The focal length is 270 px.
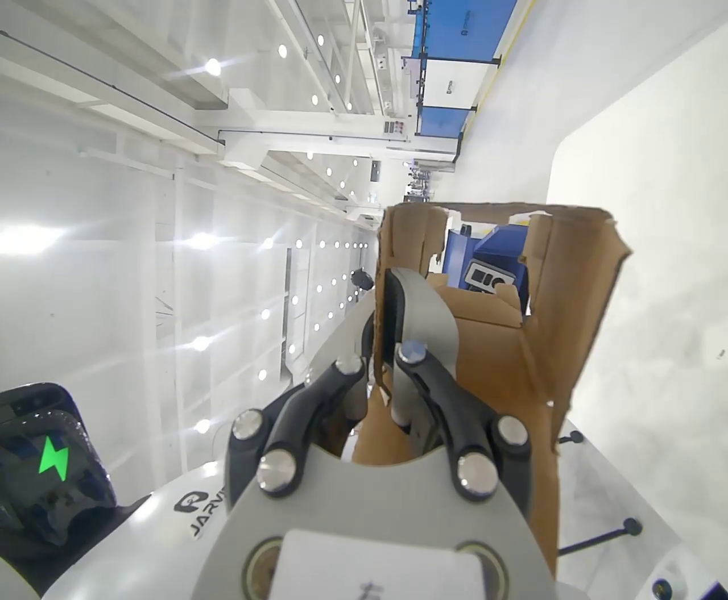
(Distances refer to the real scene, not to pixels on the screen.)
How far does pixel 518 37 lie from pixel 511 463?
4.619 meters

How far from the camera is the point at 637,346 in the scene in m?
0.381

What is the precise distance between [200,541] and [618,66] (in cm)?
243.7

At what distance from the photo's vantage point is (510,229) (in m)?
0.816

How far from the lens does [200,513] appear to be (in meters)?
0.267

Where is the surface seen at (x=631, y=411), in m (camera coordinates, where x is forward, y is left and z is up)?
(0.371, -0.360, -0.183)

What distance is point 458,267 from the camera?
119.1cm

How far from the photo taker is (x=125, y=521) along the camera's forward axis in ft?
0.868

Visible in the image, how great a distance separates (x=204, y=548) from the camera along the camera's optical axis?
0.236m

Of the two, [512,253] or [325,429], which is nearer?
[325,429]

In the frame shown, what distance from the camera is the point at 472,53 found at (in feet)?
11.893

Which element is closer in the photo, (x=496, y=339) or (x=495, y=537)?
(x=495, y=537)

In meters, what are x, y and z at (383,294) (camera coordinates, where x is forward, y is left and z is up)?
(0.114, -0.003, -0.004)

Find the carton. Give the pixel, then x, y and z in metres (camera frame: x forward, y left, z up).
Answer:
(495, 363), at (0.152, -0.066, -0.044)

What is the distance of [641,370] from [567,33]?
9.443 ft

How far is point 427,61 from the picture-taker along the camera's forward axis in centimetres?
388.9

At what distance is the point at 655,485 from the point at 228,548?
0.501 metres

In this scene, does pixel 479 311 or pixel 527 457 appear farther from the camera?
pixel 479 311
